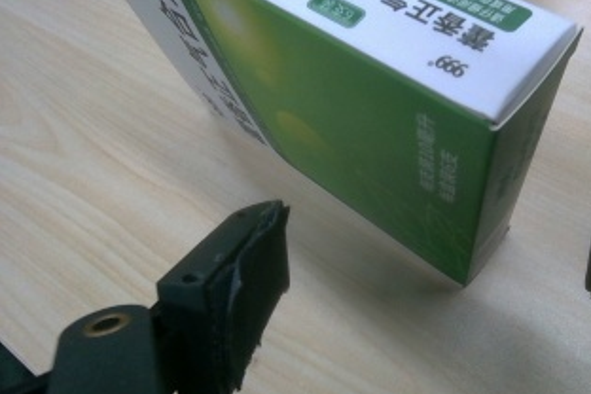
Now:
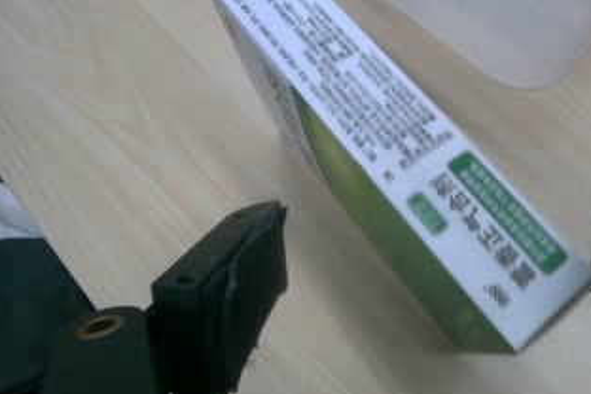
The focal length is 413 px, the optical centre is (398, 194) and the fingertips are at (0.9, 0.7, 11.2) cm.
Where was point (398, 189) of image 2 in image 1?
out of view
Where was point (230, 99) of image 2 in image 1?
[150, 93]
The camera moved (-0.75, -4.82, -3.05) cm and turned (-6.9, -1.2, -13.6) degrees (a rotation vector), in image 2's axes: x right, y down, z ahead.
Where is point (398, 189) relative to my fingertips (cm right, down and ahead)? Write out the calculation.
Same point in image 1: out of view, so can't triangulate
Estimated depth ≈ 10.2 cm
Right of the camera = (x − centre x) × depth / focal length = (398 − 398) × 10.2 / 413 = 0.0 cm
Down from the camera = (y − centre y) × depth / focal length = (189 − 194) × 10.2 / 413 = -0.1 cm
From the fingertips = (right, down, depth) − fingertips = (0.0, -0.1, 10.2) − (0.9, 0.7, 11.2) = (-0.9, -0.8, -1.0) cm
Between the fingers? maybe
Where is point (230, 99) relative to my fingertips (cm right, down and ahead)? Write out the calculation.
Same point in image 1: (150, 93)
Lens distortion: small
With the camera's turn undone = (150, 93) rotated by (6.9, 1.2, 13.6) degrees = (188, -17)
Shift in y = -17 − 99 = -116 px
Pixels from centre = -17 − 194 = -211 px
Depth = (focal length × move down − pixels from centre × move ahead) / shift = (413 × (-4.82) − (-211) × (-3.05)) / (-116) = (-1990.66 − 643.55) / (-116) = -2634.21 / (-116) = 22.7 cm
Right of the camera = (x − centre x) × depth / focal length = (230 − 398) × 22.7 / 413 = -9.2 cm
Down from the camera = (y − centre y) × depth / focal length = (99 − 194) × 22.7 / 413 = -5.2 cm
From the fingertips = (right, down, depth) − fingertips = (-9.2, -5.2, 22.7) − (0.9, 0.7, 11.2) = (-10.1, -5.9, 11.5) cm
Between the fingers? no
